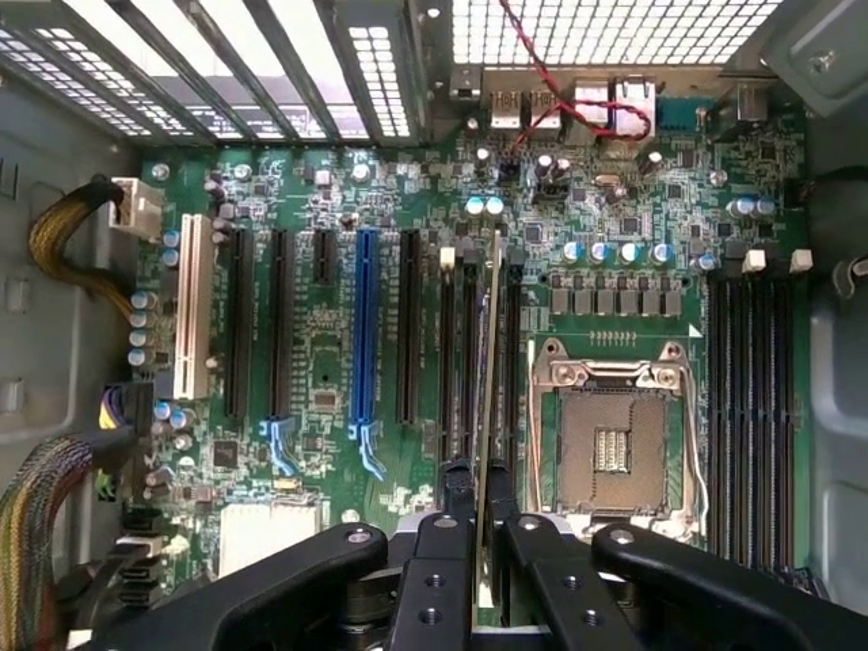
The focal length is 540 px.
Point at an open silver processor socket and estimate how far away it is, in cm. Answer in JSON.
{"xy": [613, 446], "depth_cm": 24.6}
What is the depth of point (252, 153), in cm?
26.2
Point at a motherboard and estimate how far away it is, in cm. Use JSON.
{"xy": [326, 393], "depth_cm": 25.5}
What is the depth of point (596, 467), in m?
0.25
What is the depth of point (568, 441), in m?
0.25
